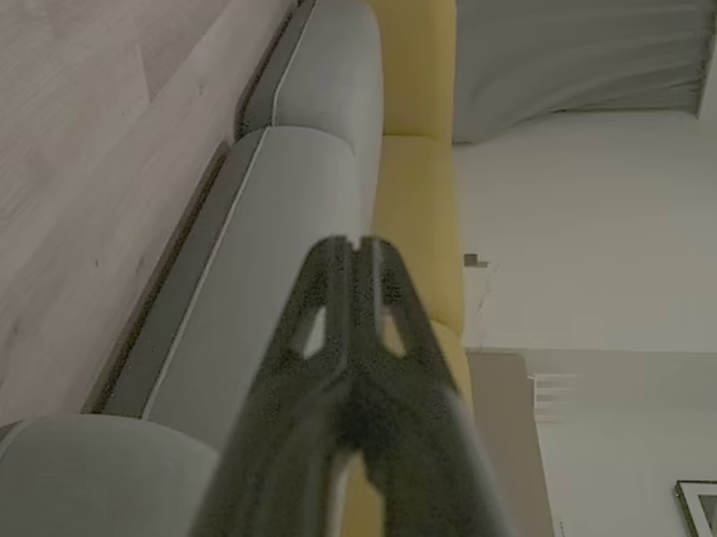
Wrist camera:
Input: Camera distance of the spot at [248, 35] (m)? Number only.
Output: 2.23
Input: Camera distance of the spot at [468, 2] (m)? Number only.
Output: 3.73
Input: Camera distance of the spot at [500, 409] (m)? Number only.
Output: 2.39
Input: Camera distance of the spot at [387, 162] (m)? Number only.
Output: 3.04
